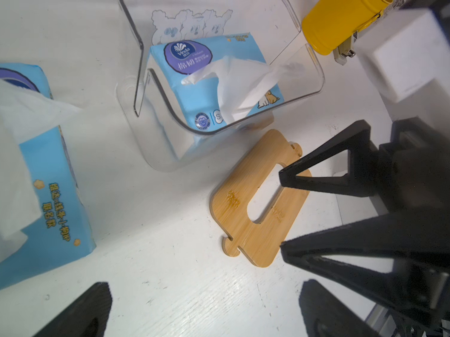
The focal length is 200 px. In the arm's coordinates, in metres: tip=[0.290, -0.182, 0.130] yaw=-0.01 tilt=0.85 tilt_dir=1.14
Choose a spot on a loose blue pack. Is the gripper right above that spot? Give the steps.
Loose blue pack: at (1, 185)
Where the gripper would land: (154, 263)
Offset right in the picture ≈ -0.084 m
Offset up in the picture ≈ 0.040 m
Picture right, in the arm's axes = (cos(yaw), sin(yaw)) = (cos(-0.01), sin(-0.01)) = (1.000, -0.010)
Picture up, in the arm's axes = (-sin(yaw), cos(yaw)) = (0.010, 1.000)
Move = offset right × picture right + offset up × picture up = -0.084 × (1.000, -0.010) + 0.040 × (0.010, 1.000) = (-0.084, 0.041) m
Goal = tip + move = (0.290, -0.182) + (-0.084, 0.041) = (0.206, -0.141) m
Distance to move = √((-0.084)² + 0.041²) = 0.093 m
Lined up (within 0.02 m)? 0.093 ≥ 0.02, so no
